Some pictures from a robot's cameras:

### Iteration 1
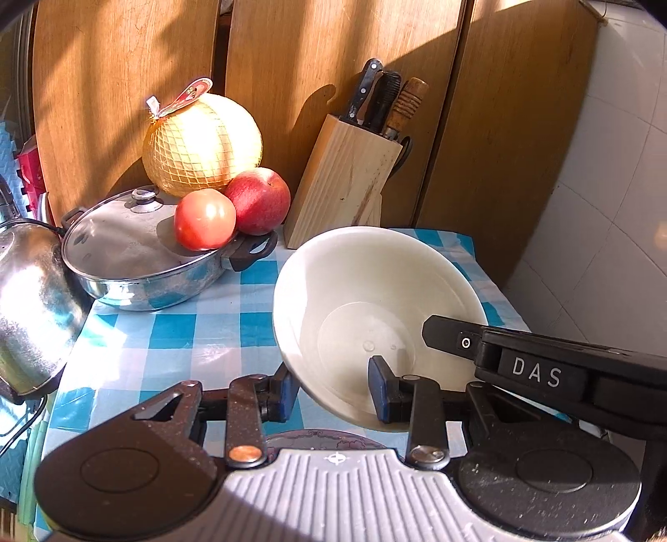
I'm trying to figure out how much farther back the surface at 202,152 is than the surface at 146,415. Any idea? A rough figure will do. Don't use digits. two hundred thirty-five millimetres

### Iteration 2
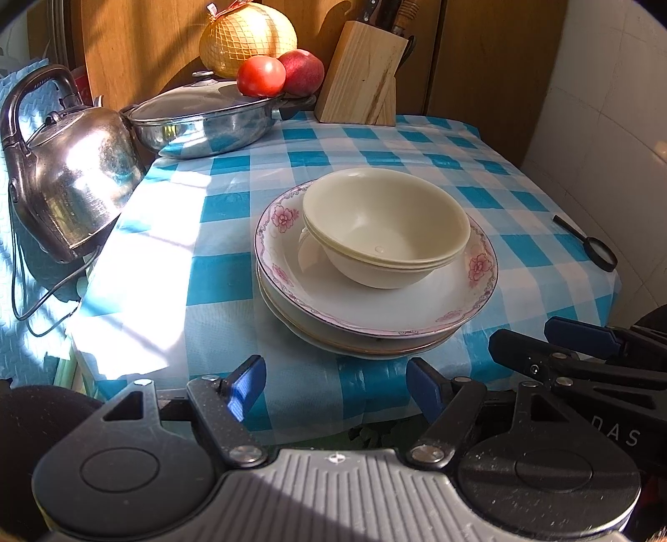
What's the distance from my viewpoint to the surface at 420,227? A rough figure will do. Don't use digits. two hundred thirty-two millimetres
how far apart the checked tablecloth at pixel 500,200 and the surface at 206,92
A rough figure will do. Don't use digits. four hundred sixty millimetres
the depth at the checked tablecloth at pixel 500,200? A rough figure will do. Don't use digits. three hundred ninety-eight millimetres
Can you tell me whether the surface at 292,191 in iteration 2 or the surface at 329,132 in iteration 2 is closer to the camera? the surface at 292,191 in iteration 2
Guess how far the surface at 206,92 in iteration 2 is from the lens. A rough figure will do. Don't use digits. three hundred fifty-seven millimetres
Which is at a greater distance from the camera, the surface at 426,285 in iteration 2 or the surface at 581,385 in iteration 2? the surface at 426,285 in iteration 2
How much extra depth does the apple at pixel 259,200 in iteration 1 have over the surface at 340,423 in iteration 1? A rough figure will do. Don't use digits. fifty-four millimetres
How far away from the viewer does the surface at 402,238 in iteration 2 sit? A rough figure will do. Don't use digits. two hundred thirty-eight millimetres
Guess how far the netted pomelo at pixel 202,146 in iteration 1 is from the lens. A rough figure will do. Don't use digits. three hundred millimetres
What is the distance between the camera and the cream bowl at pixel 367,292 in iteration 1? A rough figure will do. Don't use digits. one hundred seventy millimetres
